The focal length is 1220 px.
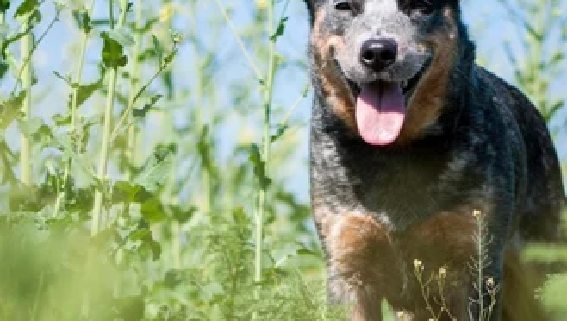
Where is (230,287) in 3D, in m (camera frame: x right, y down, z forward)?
(-0.18, 0.42, 4.10)

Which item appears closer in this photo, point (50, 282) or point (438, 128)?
point (50, 282)

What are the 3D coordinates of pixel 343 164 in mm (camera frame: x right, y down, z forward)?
(233, 17, 4730)

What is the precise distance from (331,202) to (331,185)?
7cm

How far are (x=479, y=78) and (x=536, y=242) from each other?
82 cm

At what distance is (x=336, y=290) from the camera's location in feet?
15.2

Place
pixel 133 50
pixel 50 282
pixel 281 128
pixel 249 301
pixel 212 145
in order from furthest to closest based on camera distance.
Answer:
pixel 212 145, pixel 133 50, pixel 281 128, pixel 249 301, pixel 50 282

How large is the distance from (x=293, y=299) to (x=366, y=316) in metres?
1.57

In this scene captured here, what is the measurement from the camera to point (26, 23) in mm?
3729

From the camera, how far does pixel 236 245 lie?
4106mm

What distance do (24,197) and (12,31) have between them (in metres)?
0.51

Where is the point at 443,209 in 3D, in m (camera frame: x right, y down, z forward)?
(0.60, 0.18, 4.57)

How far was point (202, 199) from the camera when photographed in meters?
6.08

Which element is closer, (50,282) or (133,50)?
(50,282)

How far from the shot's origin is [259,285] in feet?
12.8

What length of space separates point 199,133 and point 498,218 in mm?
1929

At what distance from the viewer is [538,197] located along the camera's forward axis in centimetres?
564

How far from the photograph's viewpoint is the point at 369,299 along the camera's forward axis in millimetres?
4650

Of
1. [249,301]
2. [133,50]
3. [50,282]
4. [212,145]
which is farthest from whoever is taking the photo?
[212,145]

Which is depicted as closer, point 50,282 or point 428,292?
point 50,282

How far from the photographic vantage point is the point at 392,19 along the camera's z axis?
464 centimetres

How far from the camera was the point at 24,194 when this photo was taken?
11.9ft

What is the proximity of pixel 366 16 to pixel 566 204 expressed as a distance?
5.88 feet
